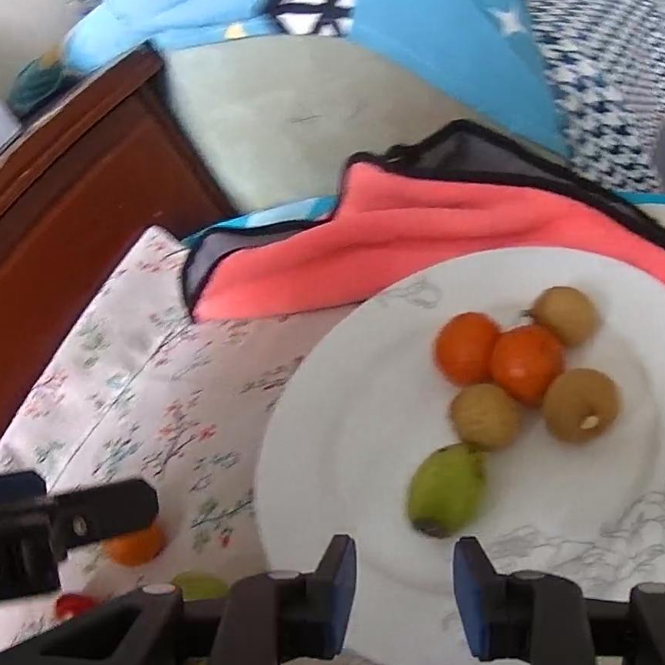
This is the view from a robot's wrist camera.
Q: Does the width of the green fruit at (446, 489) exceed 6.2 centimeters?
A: no
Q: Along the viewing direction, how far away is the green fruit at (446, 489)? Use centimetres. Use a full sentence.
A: The green fruit at (446, 489) has a depth from the camera of 20 centimeters.
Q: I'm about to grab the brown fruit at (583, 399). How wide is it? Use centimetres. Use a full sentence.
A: Side to side, the width of the brown fruit at (583, 399) is about 3 centimeters.
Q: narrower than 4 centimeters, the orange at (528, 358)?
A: yes
